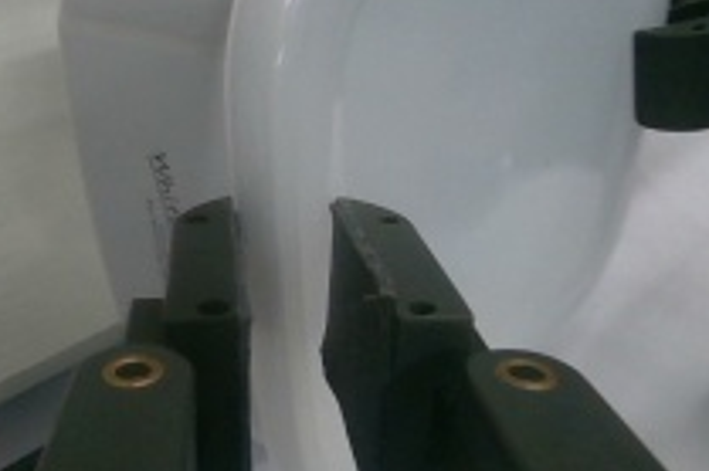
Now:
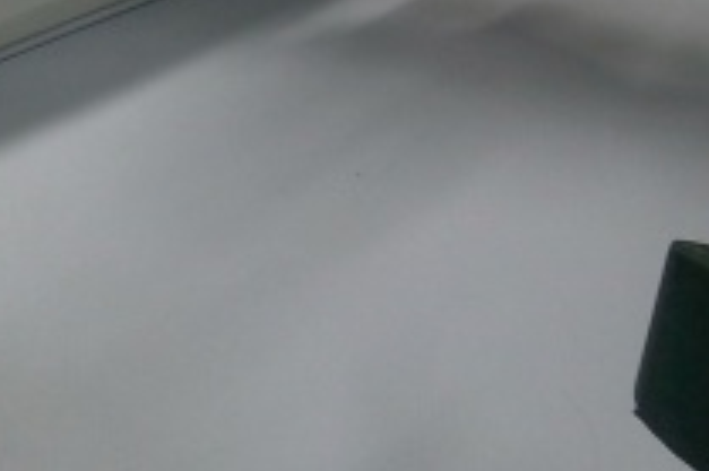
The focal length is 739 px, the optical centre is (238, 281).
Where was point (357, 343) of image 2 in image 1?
out of view
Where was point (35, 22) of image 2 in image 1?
[73, 351]
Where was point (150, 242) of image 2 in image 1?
out of view
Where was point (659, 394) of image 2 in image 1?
on the gripper
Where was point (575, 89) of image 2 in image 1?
out of view
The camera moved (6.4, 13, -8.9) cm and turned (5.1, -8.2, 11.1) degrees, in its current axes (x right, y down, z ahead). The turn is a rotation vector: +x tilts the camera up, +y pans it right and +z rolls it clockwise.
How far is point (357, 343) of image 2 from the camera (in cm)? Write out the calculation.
In image 1: out of view, so can't triangulate
Estimated depth ≈ 18.2 cm
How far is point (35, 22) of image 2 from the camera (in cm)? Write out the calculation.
In image 1: (73, 351)
Lens distortion: small
Without the rotation = (73, 351) rotated by (-5.1, 8.2, -11.1) degrees = (202, 436)
Disparity in y = 436 − 22 = 414 px
Pixels from centre = 436 − 281 = 155 px
Depth = (focal length × move down − pixels from centre × move ahead) ÷ disparity = (739 × 13 − 155 × (-8.9)) ÷ 414 = (9607 − (-1379.5)) ÷ 414 = 10986.5 ÷ 414 = 26.5 cm
